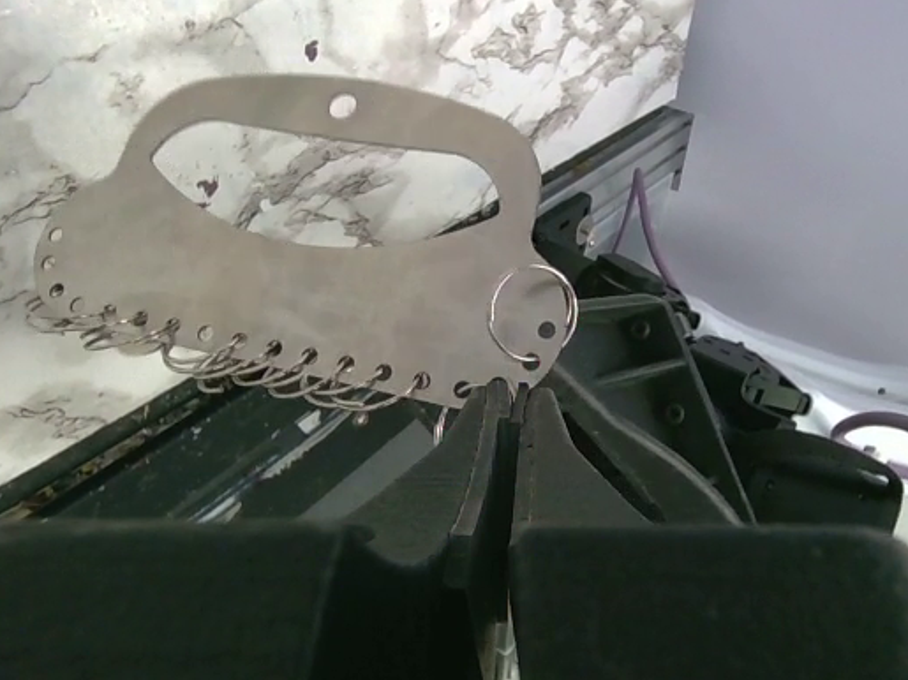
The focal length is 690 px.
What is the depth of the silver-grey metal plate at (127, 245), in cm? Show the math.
True span ≈ 7.8 cm
Edge pixels: (283, 367), (348, 80)
Apparent span = √((348 - 283)² + (367 - 80)²) = 294 px
Distance from the camera = focal length · true span / apparent span = 690 · 7.8 / 294 = 18.3 cm
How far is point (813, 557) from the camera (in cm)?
3.2
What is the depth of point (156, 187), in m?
0.197
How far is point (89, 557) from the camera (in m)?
0.033
